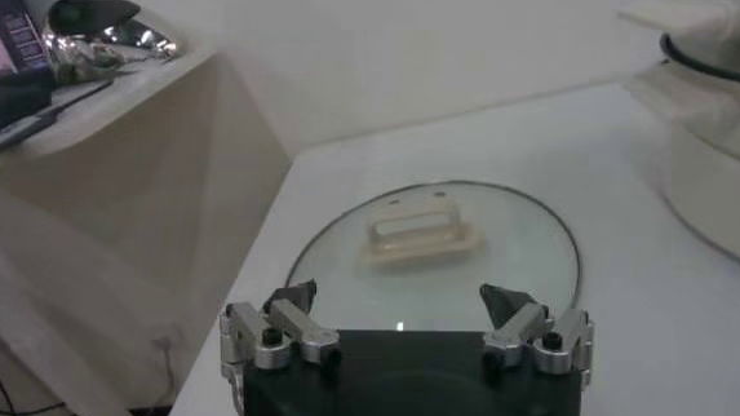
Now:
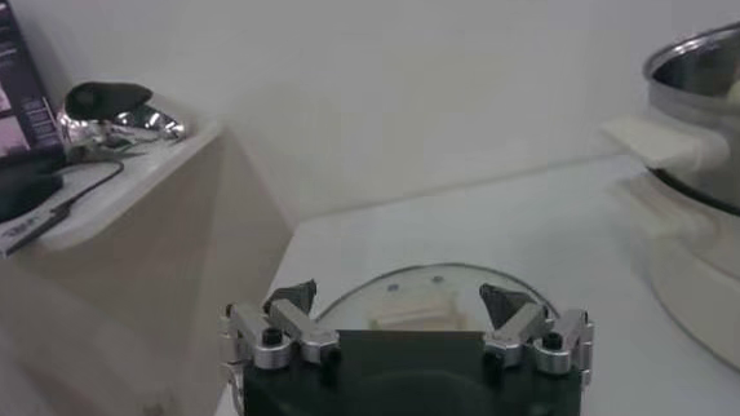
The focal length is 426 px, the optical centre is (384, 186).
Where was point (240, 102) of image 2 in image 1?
[234, 21]
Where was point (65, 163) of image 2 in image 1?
[54, 85]
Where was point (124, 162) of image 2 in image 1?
[113, 79]
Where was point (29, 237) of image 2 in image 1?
[14, 138]
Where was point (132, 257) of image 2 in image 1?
[131, 190]
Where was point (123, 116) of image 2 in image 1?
[110, 32]
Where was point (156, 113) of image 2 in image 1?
[147, 30]
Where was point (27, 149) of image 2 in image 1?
[14, 72]
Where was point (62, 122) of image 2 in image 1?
[48, 42]
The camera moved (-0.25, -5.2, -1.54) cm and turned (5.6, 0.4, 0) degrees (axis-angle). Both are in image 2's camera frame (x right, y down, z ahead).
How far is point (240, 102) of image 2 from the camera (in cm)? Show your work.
In image 1: (234, 21)
Lens distortion: small
Without the rotation = (234, 21) rotated by (-5.6, -0.4, 0) degrees = (236, 67)
Disparity in y = 67 - 102 = -35 px
Pixels from centre = 67 - 186 = -119 px
Depth = (focal length * move down - pixels from centre * move ahead) / disparity = (426 * (-5.2) - (-119) * (-1.54)) / (-35) = (-2215.2 - 183.26) / (-35) = -2398.46 / (-35) = 68.5 cm
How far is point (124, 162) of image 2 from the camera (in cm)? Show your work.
In image 1: (113, 79)
Lens distortion: small
Without the rotation = (113, 79) rotated by (-5.6, -0.4, 0) degrees = (114, 122)
Disparity in y = 122 - 162 = -40 px
Pixels from centre = 122 - 186 = -64 px
Depth = (focal length * move down - pixels from centre * move ahead) / disparity = (426 * (-5.2) - (-64) * (-1.54)) / (-40) = (-2215.2 - 98.56) / (-40) = -2313.76 / (-40) = 57.8 cm
